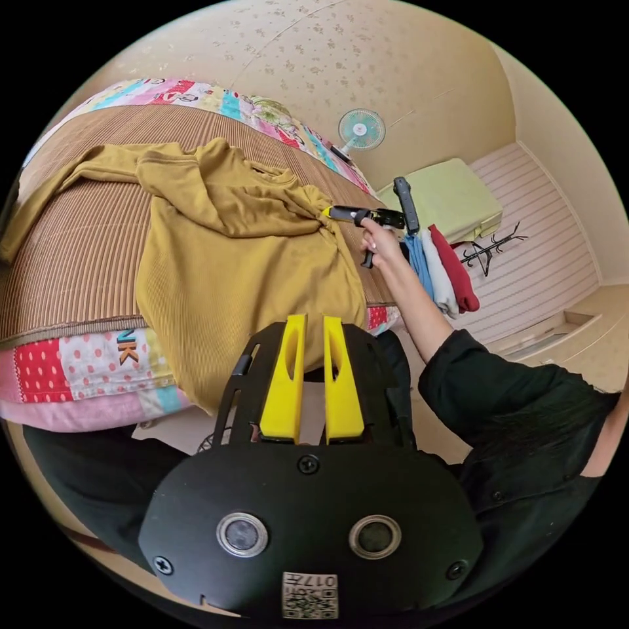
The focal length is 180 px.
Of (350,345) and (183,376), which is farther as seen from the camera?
(183,376)

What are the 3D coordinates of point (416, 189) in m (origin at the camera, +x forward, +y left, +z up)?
(1.520, -1.059, 1.410)

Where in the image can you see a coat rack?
[487,252]

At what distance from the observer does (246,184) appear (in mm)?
297

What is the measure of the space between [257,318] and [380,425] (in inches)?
7.55

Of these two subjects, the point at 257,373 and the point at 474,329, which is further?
the point at 474,329

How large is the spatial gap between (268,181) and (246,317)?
0.357m

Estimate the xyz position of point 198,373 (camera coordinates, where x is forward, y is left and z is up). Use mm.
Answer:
(161, 122, -55)

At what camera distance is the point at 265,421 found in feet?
0.206

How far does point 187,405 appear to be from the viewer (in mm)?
177

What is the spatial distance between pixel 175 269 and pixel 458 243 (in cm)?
234.7

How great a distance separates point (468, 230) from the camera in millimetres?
1357

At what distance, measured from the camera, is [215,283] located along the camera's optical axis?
199 mm

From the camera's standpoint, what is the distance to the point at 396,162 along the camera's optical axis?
1.360 m

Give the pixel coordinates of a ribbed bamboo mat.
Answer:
(78,261)

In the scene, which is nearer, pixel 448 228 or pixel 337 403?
pixel 337 403

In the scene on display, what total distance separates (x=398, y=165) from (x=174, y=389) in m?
2.319

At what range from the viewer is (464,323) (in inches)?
71.22

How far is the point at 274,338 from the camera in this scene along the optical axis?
0.332ft
